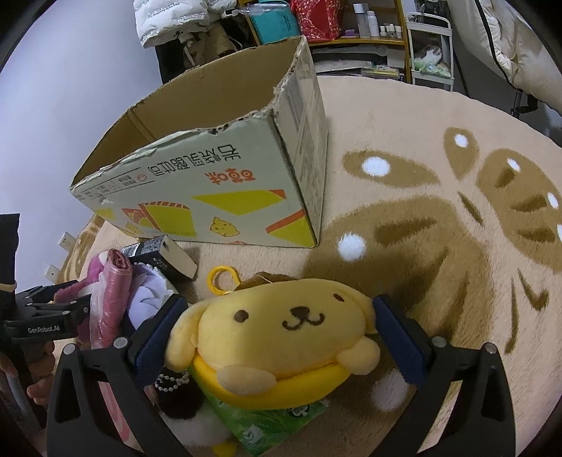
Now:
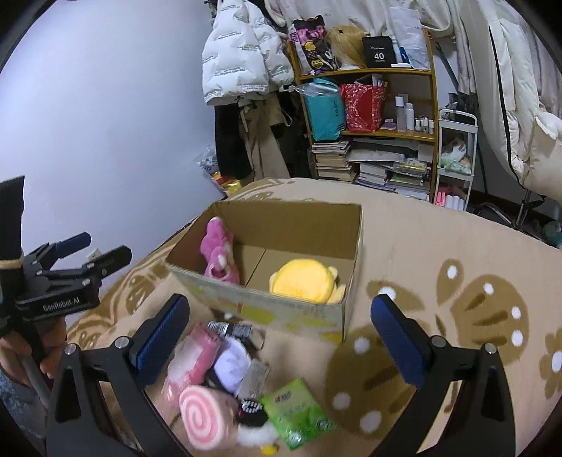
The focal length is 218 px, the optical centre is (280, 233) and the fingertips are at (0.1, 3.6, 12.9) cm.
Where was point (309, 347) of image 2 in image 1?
[265, 262]
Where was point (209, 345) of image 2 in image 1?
[116, 274]
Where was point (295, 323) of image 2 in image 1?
[222, 217]
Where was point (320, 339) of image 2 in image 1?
[276, 244]
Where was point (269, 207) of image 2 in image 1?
[187, 81]
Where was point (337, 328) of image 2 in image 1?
[289, 205]
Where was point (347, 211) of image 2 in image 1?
[284, 48]
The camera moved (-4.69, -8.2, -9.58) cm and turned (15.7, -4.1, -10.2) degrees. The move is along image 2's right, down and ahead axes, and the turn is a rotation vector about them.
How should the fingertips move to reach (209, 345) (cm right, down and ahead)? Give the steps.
Same point in image 1: (116, 274)
Lens distortion: too large to triangulate
Estimated depth ≈ 20.7 cm
Right of the camera ≈ -7.7 cm
Down from the camera ≈ 12.3 cm
Offset = (right, down, depth) - fingertips = (-7.7, 12.3, 20.7) - (0.1, 3.6, 12.9) = (-7.8, 8.7, 7.8) cm
Would closing now pinch that exact spot? no
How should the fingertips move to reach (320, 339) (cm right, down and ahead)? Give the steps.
Same point in image 1: (276, 244)
Lens distortion: too large to triangulate
Estimated depth ≈ 24.7 cm
Right of the camera ≈ 5.1 cm
Down from the camera ≈ 13.3 cm
Offset = (right, down, depth) - fingertips = (5.1, 13.3, 24.7) - (0.1, 3.6, 12.9) = (5.0, 9.7, 11.8) cm
Would closing now pinch that exact spot? no
